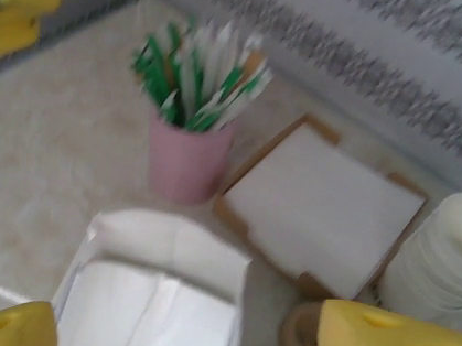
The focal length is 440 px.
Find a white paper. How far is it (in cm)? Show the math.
Pixel: (325, 216)
Opposite edges: (256, 166), (384, 256)
Apparent span = √((384 − 256)² + (256 − 166)²) = 156 px
Real span ≈ 19.7 cm
Distance from the camera = focal length × real span / apparent span = 440 × 19.7 / 156 = 55.6 cm
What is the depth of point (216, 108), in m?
0.447
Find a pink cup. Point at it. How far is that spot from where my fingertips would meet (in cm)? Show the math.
Where the fingertips would meet: pixel (188, 321), depth ≈ 9.3 cm
Pink cup: pixel (186, 161), depth ≈ 52.2 cm
Ahead = object depth − fingertip depth = 52.2 − 9.3 = 42.9 cm
Right of the fingertips ≈ 0.1 cm
Down from the fingertips ≈ -3.1 cm
Total distance = √(ahead² + right² + down²) = √(42.9² + 0.1² + (-3.1)²) = 43.0 cm
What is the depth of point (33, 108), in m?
0.688
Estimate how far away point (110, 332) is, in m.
0.316
